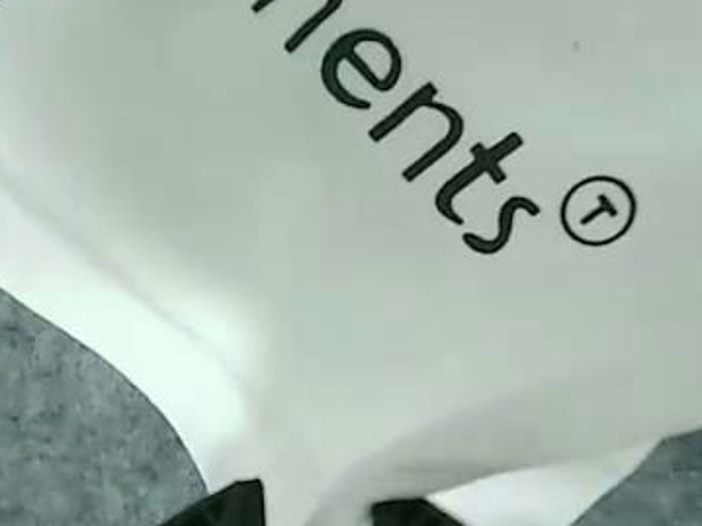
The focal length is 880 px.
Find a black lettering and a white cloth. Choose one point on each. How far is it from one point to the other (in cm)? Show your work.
Black lettering: pixel (345, 51), depth ≈ 14.6 cm
White cloth: pixel (331, 196), depth ≈ 15.2 cm
Difference in the image plane ≈ 2.3 cm
Depth difference = 15.2 - 14.6 = 0.6 cm
Straight-line distance = sqrt(difference in the image plane^2 + depth difference^2) = sqrt(2.3^2 + 0.6^2) = 2.4 cm
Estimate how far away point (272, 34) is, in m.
0.15
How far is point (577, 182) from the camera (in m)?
0.15
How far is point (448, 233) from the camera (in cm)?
15.2
